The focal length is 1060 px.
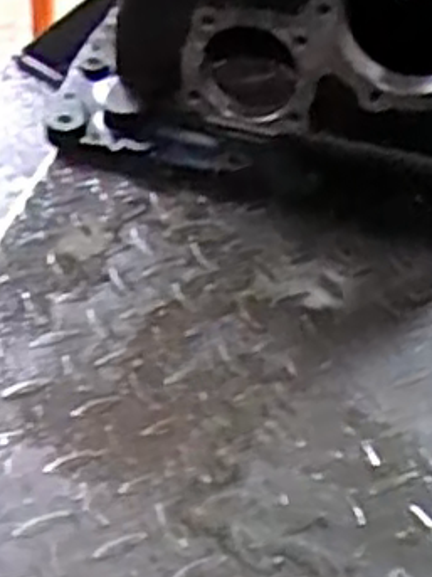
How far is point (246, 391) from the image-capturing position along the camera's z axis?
61.4cm

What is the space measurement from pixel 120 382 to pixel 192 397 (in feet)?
0.142

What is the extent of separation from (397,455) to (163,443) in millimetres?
131

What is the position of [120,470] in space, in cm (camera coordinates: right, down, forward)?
(-5.2, 9.8, 56.5)

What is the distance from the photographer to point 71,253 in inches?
27.35

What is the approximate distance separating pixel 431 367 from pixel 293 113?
22.2 centimetres

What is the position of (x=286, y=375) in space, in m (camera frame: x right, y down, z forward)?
(0.041, 0.051, 0.619)

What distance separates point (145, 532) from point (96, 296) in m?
0.181

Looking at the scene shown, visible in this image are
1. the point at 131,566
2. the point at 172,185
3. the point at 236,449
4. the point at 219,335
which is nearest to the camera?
the point at 131,566

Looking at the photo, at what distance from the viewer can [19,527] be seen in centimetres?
53.6

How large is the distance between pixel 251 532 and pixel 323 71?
353mm

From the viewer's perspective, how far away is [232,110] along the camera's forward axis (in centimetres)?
76.9

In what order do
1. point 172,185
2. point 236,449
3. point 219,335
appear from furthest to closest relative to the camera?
1. point 172,185
2. point 219,335
3. point 236,449

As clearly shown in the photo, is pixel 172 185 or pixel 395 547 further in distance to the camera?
pixel 172 185

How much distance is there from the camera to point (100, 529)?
53.6 centimetres

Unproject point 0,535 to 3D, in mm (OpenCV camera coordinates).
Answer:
(-110, 126, 532)

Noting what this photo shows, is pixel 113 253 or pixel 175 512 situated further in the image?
pixel 113 253

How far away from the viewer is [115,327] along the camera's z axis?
64.8 cm

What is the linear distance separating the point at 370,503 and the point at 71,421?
171mm

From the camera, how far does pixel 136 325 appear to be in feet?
2.133

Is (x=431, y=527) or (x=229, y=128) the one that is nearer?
(x=431, y=527)

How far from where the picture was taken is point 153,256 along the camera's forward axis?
69.5 cm

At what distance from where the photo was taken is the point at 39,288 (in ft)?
2.183
